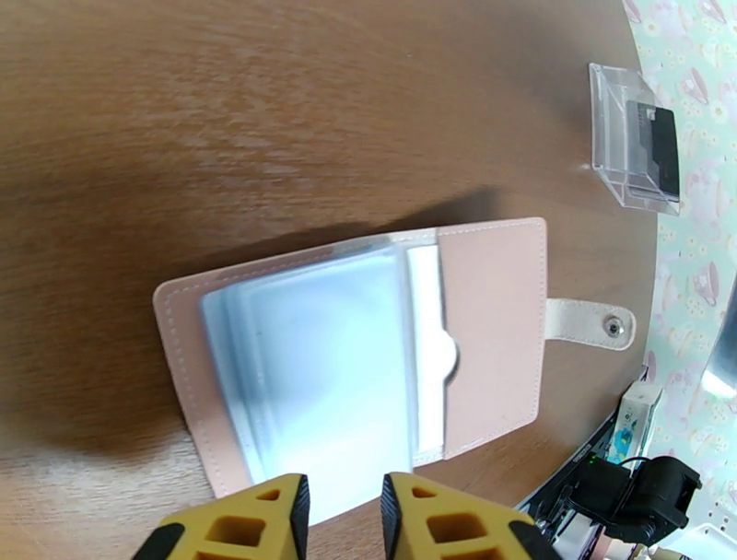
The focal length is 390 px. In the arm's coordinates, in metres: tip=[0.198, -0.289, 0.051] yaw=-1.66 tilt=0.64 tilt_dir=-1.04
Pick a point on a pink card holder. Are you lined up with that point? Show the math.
Pink card holder: pixel (482, 321)
Spot straight below the gripper: (302, 430)
Offset right in the picture ≈ 0.076 m
Offset up in the picture ≈ 0.029 m
Picture right, in the arm's axes = (cos(yaw), sin(yaw)) = (cos(-1.66), sin(-1.66)) = (-0.089, -0.996)
Picture up, in the arm's axes = (-sin(yaw), cos(yaw)) = (0.996, -0.089)
Move = offset right · picture right + offset up · picture up = 0.076 · (-0.089, -0.996) + 0.029 · (0.996, -0.089) = (0.022, -0.078) m
Target = tip + move = (0.198, -0.289) + (0.022, -0.078) = (0.220, -0.367) m
Length of the move = √(0.022² + (-0.078)²) = 0.081 m
Lined up (within 0.02 m)? 0.081 ≥ 0.02, so no
